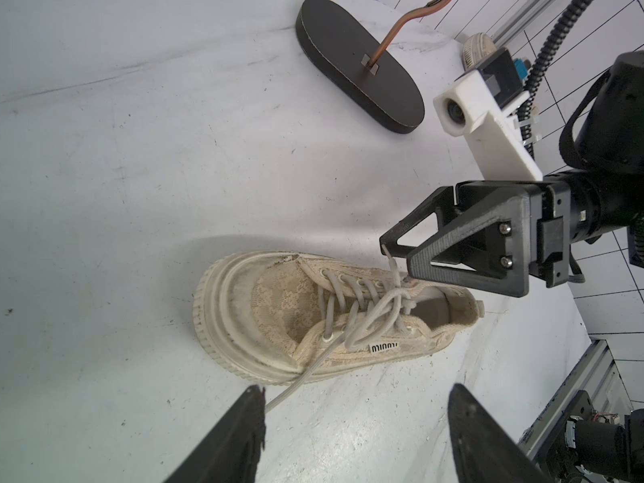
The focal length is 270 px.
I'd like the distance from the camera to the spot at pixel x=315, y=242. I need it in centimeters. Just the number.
27.9
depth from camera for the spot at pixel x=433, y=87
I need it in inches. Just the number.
19.6
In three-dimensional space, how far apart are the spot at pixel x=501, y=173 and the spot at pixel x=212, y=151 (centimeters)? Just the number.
23.9
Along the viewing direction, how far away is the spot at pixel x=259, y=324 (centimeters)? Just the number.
18.5
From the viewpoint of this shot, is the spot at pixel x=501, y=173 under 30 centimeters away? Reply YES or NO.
YES.
